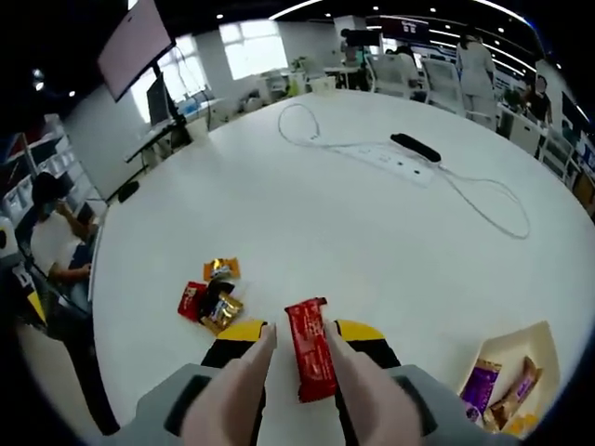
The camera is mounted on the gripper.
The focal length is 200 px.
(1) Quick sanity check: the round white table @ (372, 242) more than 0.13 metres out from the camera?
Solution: Yes
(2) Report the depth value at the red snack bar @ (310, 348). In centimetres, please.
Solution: Roughly 13 centimetres
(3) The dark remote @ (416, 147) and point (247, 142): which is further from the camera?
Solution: Point (247, 142)
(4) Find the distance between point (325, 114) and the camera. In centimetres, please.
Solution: Roughly 51 centimetres
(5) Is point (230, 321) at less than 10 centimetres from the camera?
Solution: No
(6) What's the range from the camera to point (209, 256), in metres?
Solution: Roughly 0.23 metres
